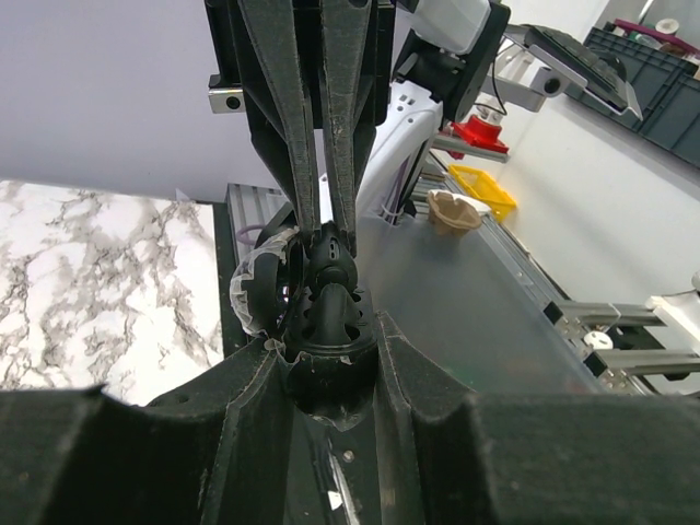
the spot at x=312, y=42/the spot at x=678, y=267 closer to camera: The spot at x=312, y=42.
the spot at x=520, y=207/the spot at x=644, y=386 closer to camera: The spot at x=644, y=386.
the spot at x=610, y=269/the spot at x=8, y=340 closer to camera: The spot at x=8, y=340.
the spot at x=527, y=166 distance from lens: 2.67 m.
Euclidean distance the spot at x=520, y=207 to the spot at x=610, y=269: 0.71 m.
